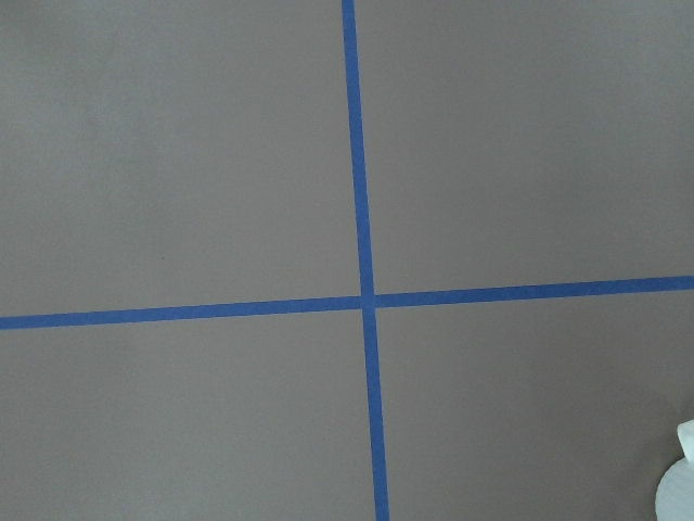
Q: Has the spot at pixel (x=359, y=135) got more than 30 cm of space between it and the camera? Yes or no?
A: Yes
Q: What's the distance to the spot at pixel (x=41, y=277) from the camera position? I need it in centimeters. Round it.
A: About 40 cm
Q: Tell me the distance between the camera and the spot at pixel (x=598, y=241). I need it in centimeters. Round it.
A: About 37 cm
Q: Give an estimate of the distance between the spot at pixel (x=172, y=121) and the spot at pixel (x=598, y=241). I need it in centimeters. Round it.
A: About 34 cm
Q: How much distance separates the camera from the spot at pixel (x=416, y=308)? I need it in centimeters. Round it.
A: About 37 cm
